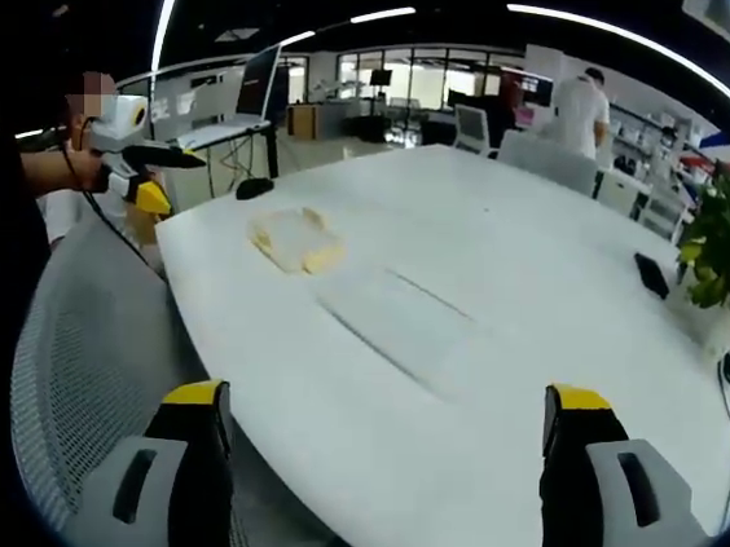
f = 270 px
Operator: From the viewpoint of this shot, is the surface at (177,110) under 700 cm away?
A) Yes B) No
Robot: A
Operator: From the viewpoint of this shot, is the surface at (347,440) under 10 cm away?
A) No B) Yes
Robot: A
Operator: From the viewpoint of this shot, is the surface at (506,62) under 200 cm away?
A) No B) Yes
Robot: A
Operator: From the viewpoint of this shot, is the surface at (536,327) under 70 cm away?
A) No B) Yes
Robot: B
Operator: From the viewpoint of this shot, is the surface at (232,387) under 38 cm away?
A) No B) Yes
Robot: B
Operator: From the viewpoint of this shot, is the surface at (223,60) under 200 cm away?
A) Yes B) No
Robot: B
